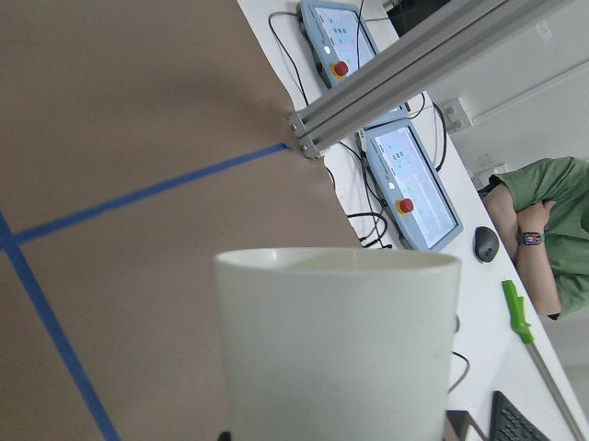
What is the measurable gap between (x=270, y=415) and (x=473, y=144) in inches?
98.25

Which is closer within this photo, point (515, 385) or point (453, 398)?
point (453, 398)

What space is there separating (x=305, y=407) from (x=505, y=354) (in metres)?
1.07

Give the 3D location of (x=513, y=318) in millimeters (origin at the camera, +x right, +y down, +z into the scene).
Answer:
(559, 256, 1093)

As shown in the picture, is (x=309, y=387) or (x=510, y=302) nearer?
(x=309, y=387)

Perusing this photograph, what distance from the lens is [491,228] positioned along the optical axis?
118.3 cm

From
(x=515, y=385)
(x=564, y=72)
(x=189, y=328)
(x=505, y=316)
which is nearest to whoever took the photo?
(x=189, y=328)

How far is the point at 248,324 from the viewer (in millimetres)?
122

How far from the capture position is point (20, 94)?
38.3 centimetres

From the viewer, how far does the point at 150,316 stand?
397 millimetres

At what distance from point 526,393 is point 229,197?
95.0cm

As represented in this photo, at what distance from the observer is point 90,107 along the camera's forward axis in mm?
422

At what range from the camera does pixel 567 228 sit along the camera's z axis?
1.28m

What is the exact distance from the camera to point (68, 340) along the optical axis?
34.8 cm

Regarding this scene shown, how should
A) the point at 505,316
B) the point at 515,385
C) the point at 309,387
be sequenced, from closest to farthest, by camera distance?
the point at 309,387 < the point at 515,385 < the point at 505,316

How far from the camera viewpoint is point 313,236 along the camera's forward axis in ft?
1.87

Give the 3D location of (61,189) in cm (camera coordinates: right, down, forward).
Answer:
(-21.0, -2.6, 38.0)

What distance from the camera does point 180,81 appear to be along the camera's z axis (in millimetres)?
506

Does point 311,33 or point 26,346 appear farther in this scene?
point 311,33

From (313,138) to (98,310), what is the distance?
1.136 feet

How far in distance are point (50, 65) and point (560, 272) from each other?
1.40 m

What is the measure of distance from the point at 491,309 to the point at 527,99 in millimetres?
1504

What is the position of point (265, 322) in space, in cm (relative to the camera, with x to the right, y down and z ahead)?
(-0.8, 2.9, 11.8)
